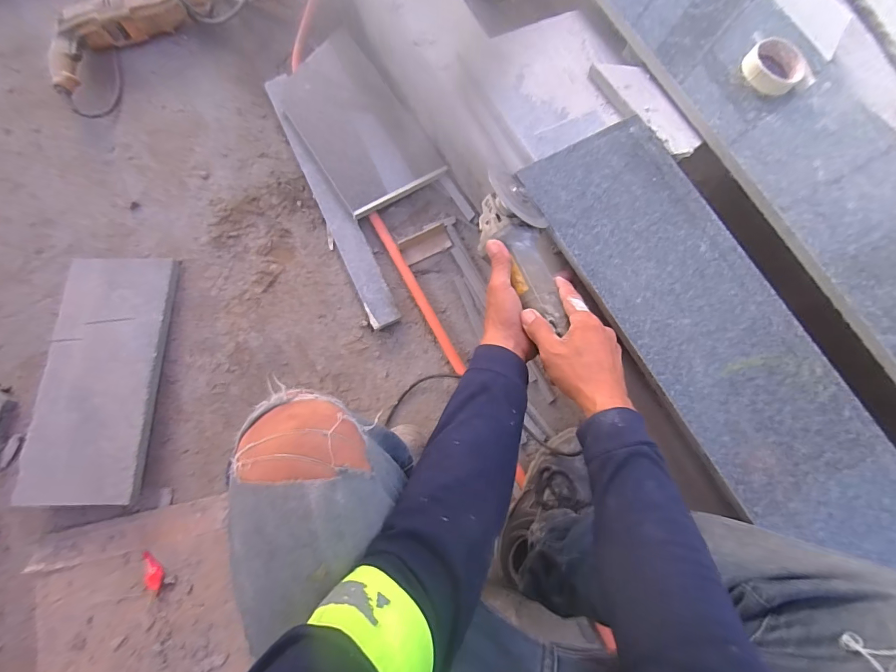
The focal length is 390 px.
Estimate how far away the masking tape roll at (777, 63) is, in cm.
59.7
